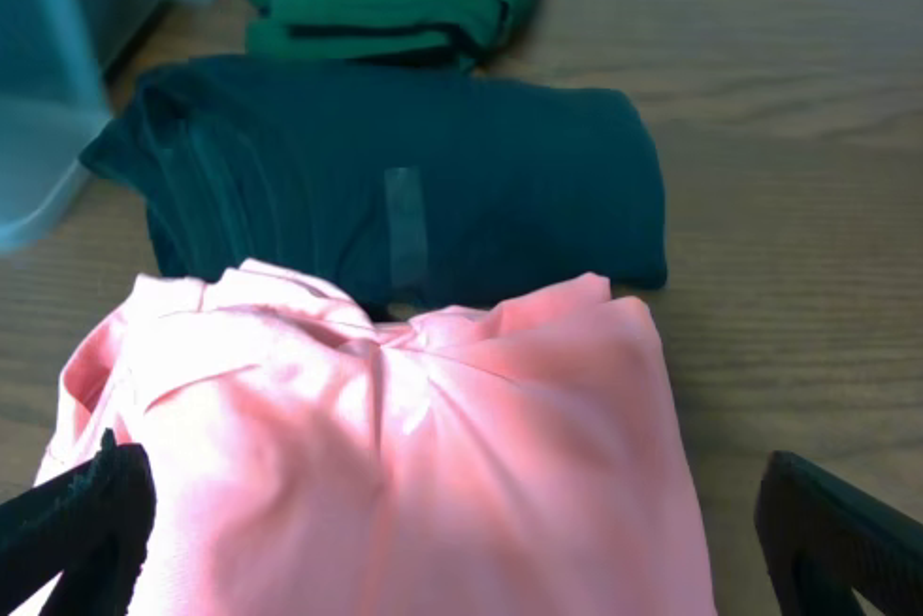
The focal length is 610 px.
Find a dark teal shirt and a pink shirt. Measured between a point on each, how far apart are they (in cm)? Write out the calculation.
Dark teal shirt: pixel (405, 185), depth ≈ 22.0 cm
Pink shirt: pixel (405, 430), depth ≈ 16.5 cm
Gap across the image ≈ 7.4 cm
Depth gap = 22.0 - 16.5 = 5.5 cm
Total distance = √(gap across the image² + depth gap²) = √(7.4² + 5.5²) = 9.2 cm
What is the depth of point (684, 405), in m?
0.215
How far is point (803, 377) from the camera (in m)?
0.226
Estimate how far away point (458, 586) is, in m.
0.150
